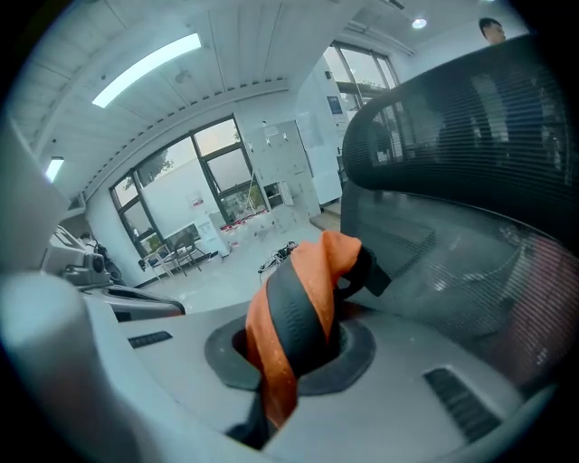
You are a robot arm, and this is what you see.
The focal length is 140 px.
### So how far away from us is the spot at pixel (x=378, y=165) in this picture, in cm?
The camera is 19.2 centimeters from the spot at pixel (x=378, y=165).

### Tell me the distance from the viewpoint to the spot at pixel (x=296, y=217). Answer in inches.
It's roughly 101.5 inches from the lens.

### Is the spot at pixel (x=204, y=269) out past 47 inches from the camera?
Yes

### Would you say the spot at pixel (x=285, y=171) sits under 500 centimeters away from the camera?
Yes

